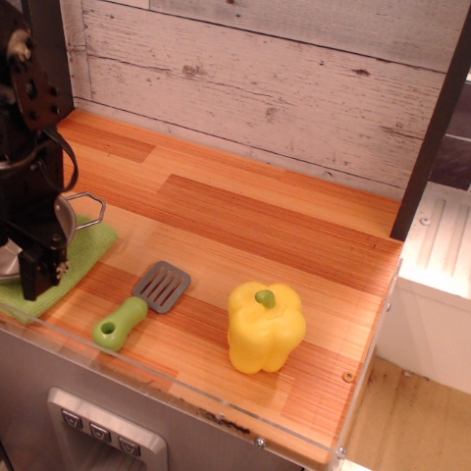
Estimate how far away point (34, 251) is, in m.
0.366
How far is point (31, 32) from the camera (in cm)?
29.6
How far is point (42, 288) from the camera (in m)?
0.402
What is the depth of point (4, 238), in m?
0.434
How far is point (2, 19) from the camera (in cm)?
26.8
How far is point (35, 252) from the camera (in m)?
0.366
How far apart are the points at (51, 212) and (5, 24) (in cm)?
12.9
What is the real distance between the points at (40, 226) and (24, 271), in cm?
3.3
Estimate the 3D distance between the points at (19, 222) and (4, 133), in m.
0.064
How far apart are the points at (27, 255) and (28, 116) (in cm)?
9.2
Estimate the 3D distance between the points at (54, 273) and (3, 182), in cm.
6.5
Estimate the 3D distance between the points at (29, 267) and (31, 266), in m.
0.002
